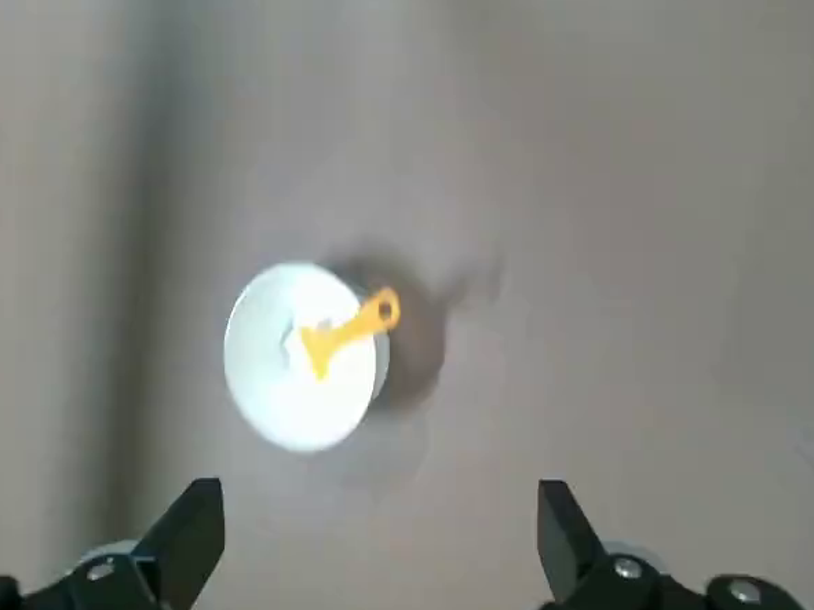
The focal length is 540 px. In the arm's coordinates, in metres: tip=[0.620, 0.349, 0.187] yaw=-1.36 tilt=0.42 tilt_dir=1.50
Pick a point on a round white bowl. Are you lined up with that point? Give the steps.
Round white bowl: pixel (267, 387)
Spot straight below the gripper: (521, 384)
Gap right in the picture ≈ -0.178 m
Gap up in the picture ≈ -0.009 m
Picture right, in the arm's axes = (cos(yaw), sin(yaw)) = (cos(-1.36), sin(-1.36)) = (0.209, -0.978)
Picture up, in the arm's axes = (-sin(yaw), cos(yaw)) = (0.978, 0.209)
Move = gap right × picture right + gap up × picture up = -0.178 × (0.209, -0.978) + (-0.009) × (0.978, 0.209) = (-0.046, 0.172) m
Target = tip + move = (0.620, 0.349) + (-0.046, 0.172) = (0.574, 0.521) m
Length of the move = √((-0.046)² + 0.172²) = 0.178 m
Lined up (within 0.02 m)? 0.178 ≥ 0.02, so no
